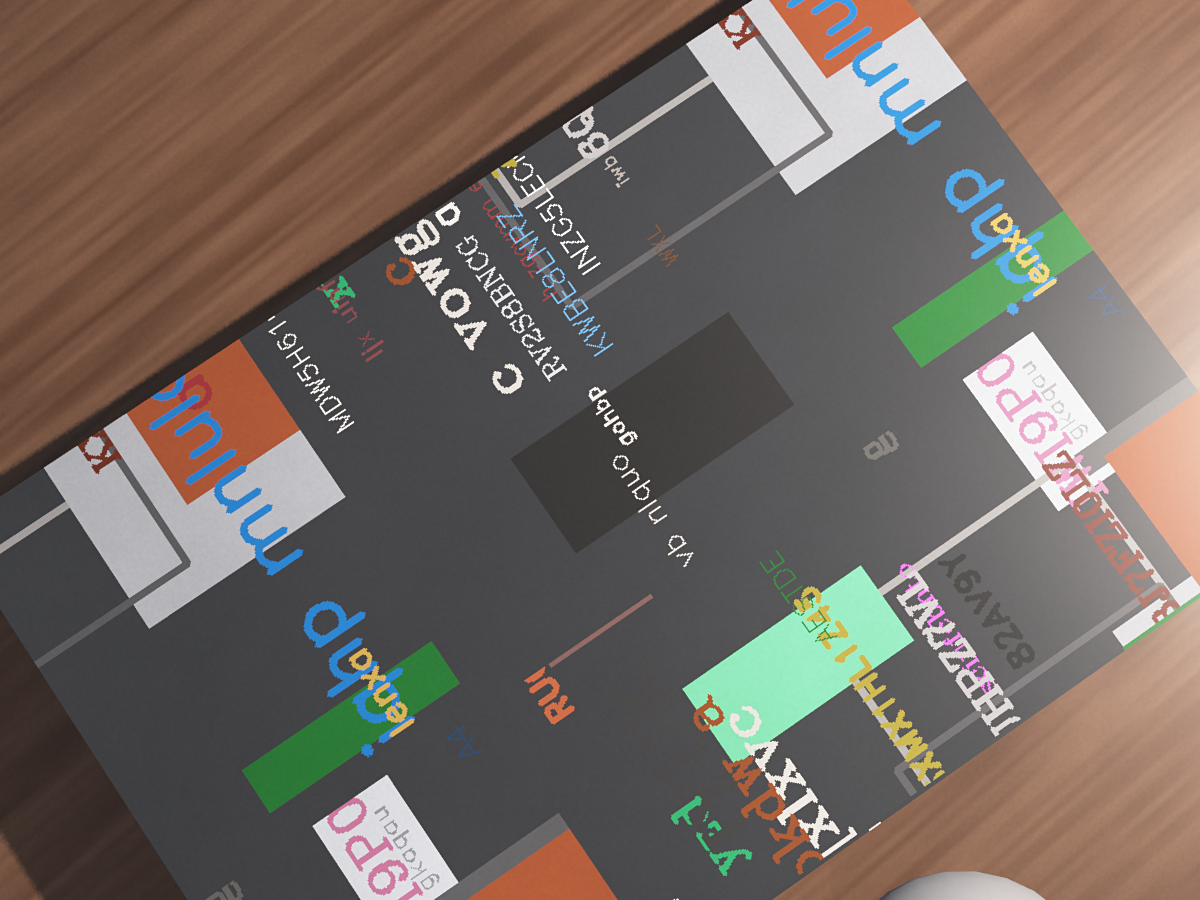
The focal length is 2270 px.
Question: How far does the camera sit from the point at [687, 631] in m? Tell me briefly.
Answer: Depth: 0.491 m.

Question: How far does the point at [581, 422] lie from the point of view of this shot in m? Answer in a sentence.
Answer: It's roughly 0.499 m from the lens.

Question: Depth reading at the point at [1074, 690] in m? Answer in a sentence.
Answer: It's roughly 0.517 m from the lens.

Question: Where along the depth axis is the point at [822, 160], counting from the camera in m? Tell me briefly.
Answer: 0.509 m, roughly.

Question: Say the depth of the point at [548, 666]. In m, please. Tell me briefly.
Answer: Depth: 0.490 m.

